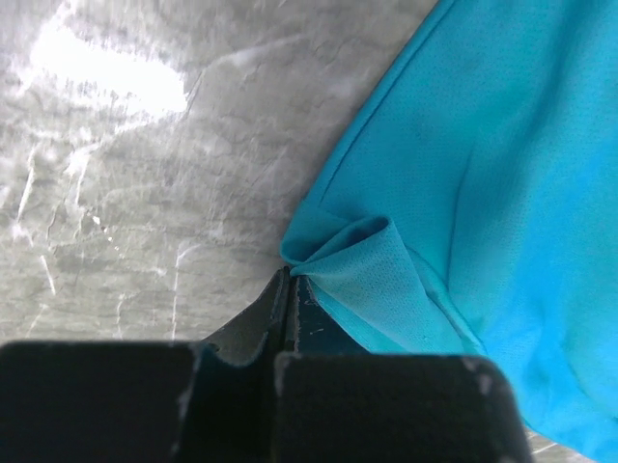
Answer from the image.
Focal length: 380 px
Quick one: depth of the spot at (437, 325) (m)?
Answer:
The camera is 0.168 metres from the spot at (437, 325).
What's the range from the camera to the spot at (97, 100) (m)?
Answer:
That's 0.108 metres.
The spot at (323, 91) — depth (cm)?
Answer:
I'd estimate 11.5 centimetres.
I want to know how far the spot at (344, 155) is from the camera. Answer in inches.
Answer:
Approximately 5.0 inches.
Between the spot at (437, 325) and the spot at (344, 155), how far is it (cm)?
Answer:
Close to 9.1 centimetres.
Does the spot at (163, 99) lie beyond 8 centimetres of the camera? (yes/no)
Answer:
Yes.
